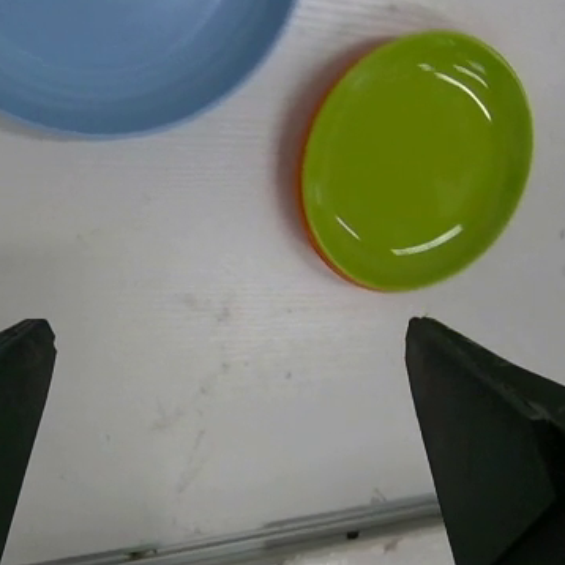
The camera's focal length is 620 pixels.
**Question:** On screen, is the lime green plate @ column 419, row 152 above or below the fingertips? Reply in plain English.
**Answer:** In the picture, the lime green plate @ column 419, row 152 is above the fingertips.

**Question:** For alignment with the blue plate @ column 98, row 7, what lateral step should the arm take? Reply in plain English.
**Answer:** To be in line with the blue plate @ column 98, row 7, the fingertips should slide 0.062m left.

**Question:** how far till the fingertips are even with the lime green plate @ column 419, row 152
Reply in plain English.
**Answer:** The gripper's remaining advance to be level with the lime green plate @ column 419, row 152 is 0.198m.

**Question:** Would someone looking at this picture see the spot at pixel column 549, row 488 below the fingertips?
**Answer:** Yes.

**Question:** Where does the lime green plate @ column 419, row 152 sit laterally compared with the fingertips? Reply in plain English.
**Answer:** With respect to the gripper tips, the lateral displacement of the lime green plate @ column 419, row 152 is 0.107m right.

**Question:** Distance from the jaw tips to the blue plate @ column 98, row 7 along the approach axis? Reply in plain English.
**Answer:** The forward offset of the blue plate @ column 98, row 7 from the gripper's fingertips along the tool axis is 0.186m.

